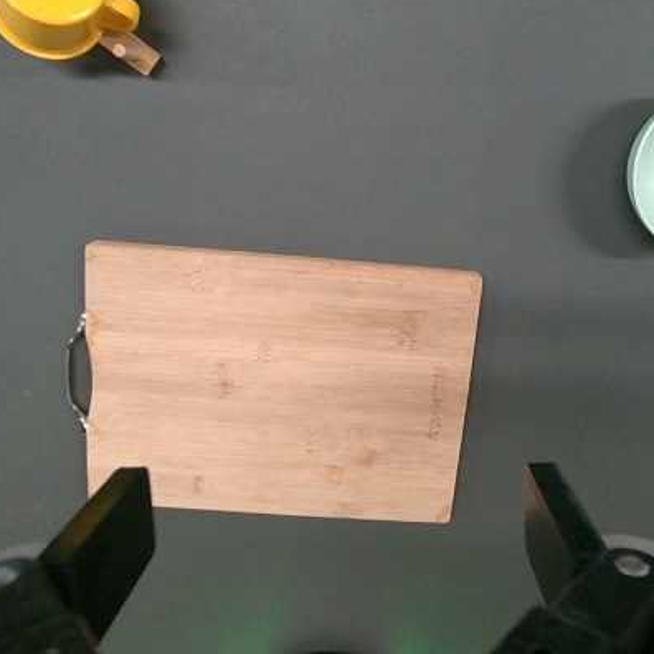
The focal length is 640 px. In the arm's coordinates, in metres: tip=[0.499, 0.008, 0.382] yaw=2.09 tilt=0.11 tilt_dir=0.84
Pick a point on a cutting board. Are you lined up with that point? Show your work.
Cutting board: pixel (271, 382)
Going straight down, the gripper lands at: (353, 249)
Error right in the image: about -0.074 m
Error up in the image: about -0.115 m
Image right, in the arm's axes = (cos(yaw), sin(yaw)) = (cos(2.09), sin(2.09)) = (-0.496, 0.868)
Image up, in the arm's axes = (-sin(yaw), cos(yaw)) = (-0.868, -0.496)
Move = error right * image right + error up * image up = -0.074 * (-0.496, 0.868) + (-0.115) * (-0.868, -0.496) = (0.137, -0.007) m
New position = tip + move = (0.499, 0.008) + (0.137, -0.007) = (0.636, 0.001) m
Distance to move = sqrt(0.137^2 + (-0.007)^2) = 0.137 m
Lined up (within 0.02 m)? 0.137 >= 0.02, so no
